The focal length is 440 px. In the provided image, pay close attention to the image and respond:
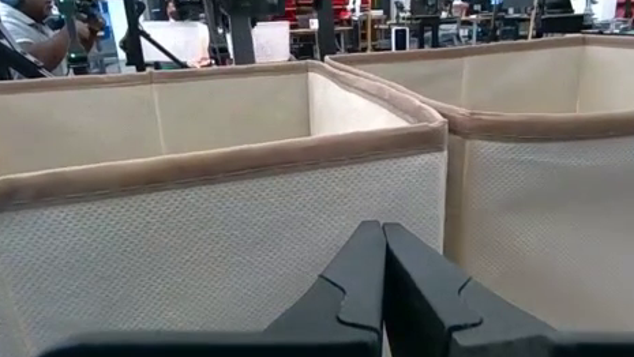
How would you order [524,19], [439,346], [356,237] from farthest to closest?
[524,19] → [356,237] → [439,346]

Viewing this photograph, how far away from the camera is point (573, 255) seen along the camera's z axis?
17.0 cm

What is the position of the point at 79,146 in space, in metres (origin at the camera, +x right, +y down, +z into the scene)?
(-0.216, -0.029, 0.411)

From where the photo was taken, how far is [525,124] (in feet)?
0.490

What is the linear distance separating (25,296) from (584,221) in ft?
0.639

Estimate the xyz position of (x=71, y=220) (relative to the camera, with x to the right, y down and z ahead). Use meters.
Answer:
(-0.071, 0.012, 0.131)

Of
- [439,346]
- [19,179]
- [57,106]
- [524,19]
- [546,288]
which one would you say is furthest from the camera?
[524,19]

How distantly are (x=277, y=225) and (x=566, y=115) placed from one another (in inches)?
4.21

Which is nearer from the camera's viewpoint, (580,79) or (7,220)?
(7,220)

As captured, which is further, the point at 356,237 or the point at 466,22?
the point at 466,22

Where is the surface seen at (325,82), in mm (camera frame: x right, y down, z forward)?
(7, -79, 363)

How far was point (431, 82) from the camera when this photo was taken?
46.0cm

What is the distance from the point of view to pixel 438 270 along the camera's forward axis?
3.00 inches

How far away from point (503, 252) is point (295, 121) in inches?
11.54

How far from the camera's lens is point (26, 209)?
12.8 centimetres

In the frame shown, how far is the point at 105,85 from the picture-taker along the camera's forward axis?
40.2 cm

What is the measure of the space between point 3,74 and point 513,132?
78.4 cm

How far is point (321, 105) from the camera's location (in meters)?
0.384

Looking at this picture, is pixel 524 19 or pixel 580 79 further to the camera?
pixel 524 19

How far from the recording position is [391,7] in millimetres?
4521

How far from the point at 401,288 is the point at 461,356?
0.084 feet

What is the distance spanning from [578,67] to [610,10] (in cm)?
412.3

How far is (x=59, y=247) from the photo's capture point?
0.134 meters
